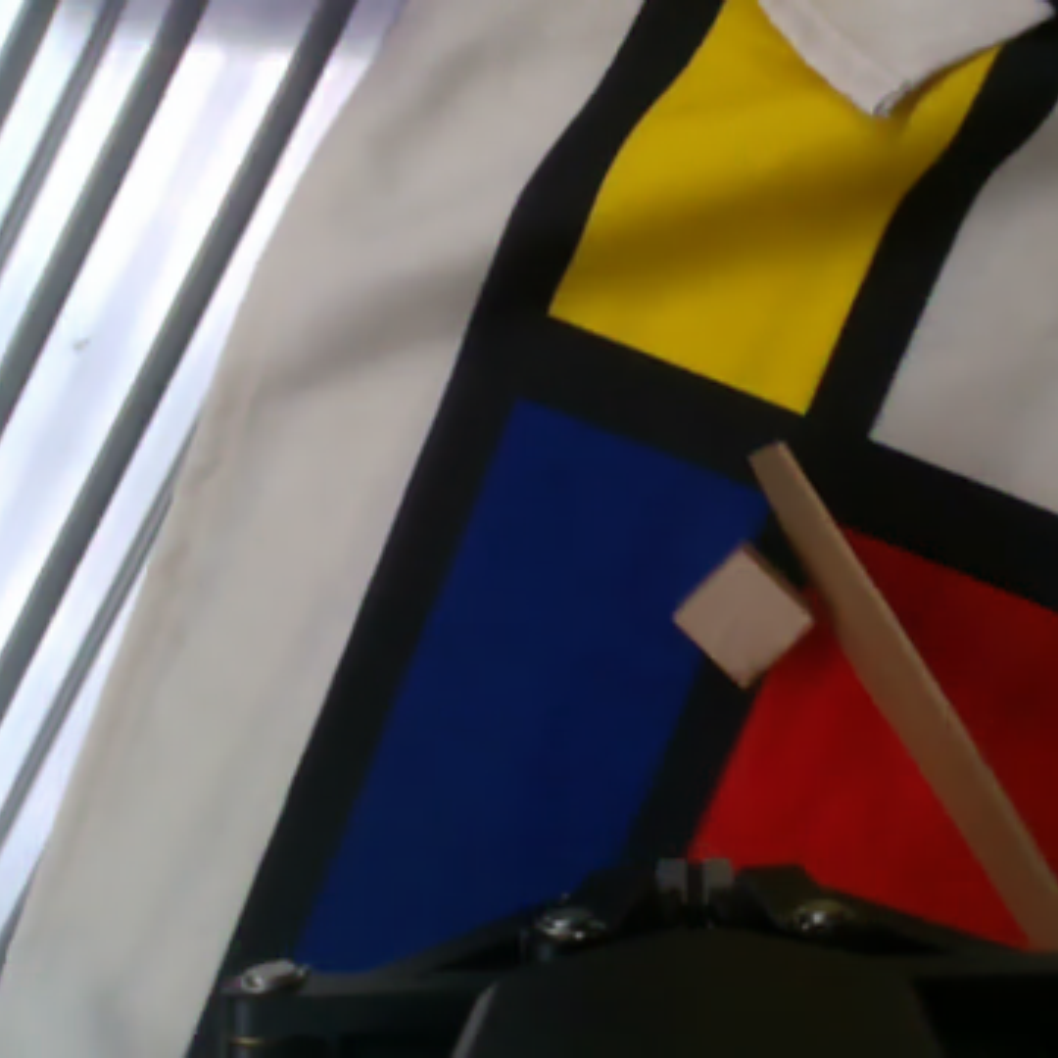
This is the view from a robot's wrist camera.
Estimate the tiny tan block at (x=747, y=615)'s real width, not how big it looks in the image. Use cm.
Around 3.1cm, I'd say.

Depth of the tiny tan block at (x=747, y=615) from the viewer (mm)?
It's about 372mm away.

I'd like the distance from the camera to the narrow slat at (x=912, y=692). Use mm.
Estimated at 335mm.

